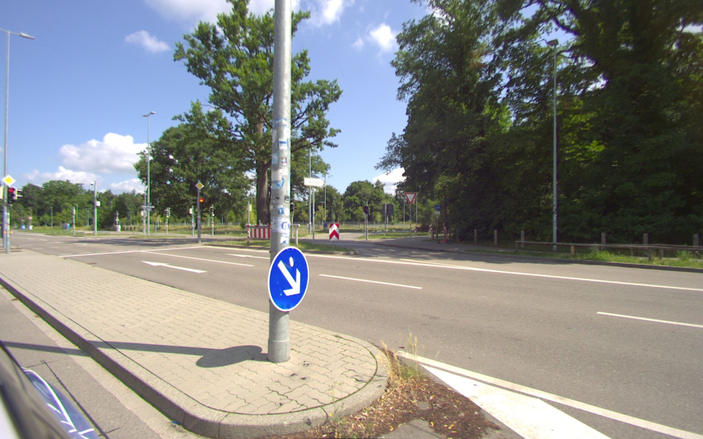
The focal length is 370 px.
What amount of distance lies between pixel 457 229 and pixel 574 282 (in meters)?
51.6

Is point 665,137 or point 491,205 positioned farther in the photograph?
point 491,205

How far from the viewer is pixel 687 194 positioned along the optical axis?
64.1 ft

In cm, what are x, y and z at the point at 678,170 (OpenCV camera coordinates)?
(1517, -212, 1669)

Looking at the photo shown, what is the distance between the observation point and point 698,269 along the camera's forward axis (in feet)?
34.4

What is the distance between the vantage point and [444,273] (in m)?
9.95

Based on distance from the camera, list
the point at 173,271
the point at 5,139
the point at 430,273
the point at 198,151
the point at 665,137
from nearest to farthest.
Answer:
1. the point at 430,273
2. the point at 173,271
3. the point at 665,137
4. the point at 5,139
5. the point at 198,151

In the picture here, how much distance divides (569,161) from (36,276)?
22.6m

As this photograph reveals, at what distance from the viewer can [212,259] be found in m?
14.8

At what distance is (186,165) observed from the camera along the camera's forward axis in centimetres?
7150

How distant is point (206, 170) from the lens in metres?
66.0

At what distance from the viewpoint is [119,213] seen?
71.2 m

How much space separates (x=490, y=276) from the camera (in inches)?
371

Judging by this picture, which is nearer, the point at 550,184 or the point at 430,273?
the point at 430,273

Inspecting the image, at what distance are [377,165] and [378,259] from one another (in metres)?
13.3

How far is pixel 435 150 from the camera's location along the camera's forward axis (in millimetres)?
22263

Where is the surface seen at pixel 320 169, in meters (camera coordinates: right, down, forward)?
(-3.41, -6.30, 48.45)

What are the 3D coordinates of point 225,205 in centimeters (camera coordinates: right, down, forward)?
(-2251, -232, 6833)

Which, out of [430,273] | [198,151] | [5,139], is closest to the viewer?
[430,273]

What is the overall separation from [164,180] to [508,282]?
66.1 metres

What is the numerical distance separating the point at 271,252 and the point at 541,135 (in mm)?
16130

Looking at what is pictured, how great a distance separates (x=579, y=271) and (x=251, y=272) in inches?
378

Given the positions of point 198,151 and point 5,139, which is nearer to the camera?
point 5,139
